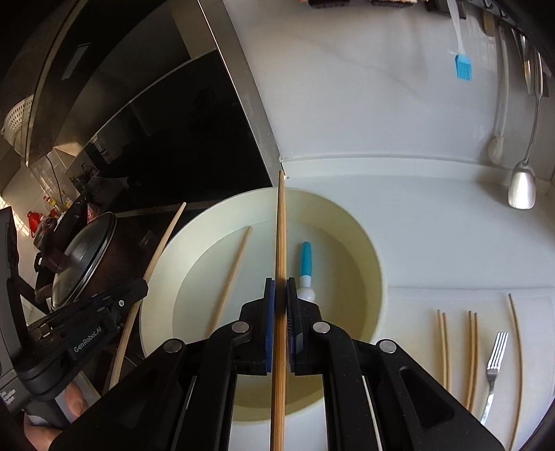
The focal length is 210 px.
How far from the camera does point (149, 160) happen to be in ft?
1.32

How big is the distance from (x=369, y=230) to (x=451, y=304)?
164 millimetres

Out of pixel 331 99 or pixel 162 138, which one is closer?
pixel 331 99

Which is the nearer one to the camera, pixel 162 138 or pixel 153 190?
pixel 162 138

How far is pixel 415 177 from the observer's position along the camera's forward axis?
34.7cm

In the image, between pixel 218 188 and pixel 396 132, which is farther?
pixel 218 188

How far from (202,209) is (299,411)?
43.9 cm

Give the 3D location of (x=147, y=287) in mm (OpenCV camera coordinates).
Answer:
(-121, 47, 166)

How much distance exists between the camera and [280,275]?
12.6cm

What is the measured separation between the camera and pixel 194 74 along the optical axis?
0.769 feet

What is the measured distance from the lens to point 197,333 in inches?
9.57

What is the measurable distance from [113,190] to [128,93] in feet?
1.90

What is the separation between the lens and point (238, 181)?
39.5 cm

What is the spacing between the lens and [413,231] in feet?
0.90

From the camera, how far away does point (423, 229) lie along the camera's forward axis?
0.27 m

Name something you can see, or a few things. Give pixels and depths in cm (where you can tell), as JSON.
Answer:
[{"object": "lidded pot", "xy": [79, 257]}, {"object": "cream bowl", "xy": [367, 249], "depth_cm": 20.6}, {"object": "blue brush", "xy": [463, 68]}, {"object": "fork", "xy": [494, 367]}, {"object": "darker chopstick", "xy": [281, 225], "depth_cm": 16.0}, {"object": "blue handle", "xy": [306, 260], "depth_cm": 25.8}]

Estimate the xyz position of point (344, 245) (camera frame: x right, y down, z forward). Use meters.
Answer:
(0.085, 0.011, 0.268)

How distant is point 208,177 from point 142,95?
8.81 inches
